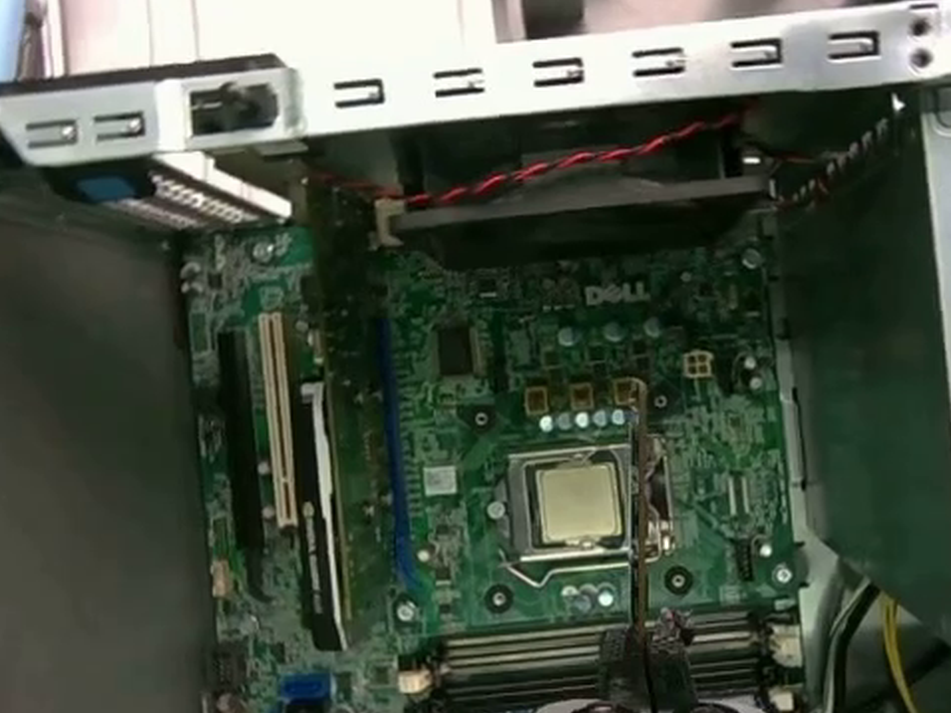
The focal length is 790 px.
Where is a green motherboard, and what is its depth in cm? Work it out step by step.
Position in the image: (424, 463)
Edges: (203, 487), (784, 444)
Span in pixels = sqrt((784 - 203)^2 + (487 - 444)^2) = 583 px
Physical span: about 24.3 cm
Distance = focal length * physical span / span in pixels = 790 * 24.3 / 583 = 32.9 cm
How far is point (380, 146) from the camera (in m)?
0.19
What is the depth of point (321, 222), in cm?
26.8
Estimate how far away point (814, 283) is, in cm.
29.1
